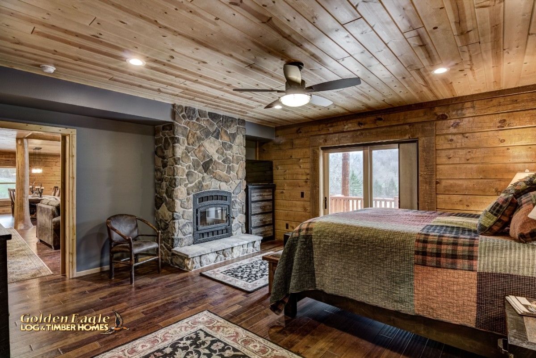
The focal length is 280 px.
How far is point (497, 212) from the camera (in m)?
1.973
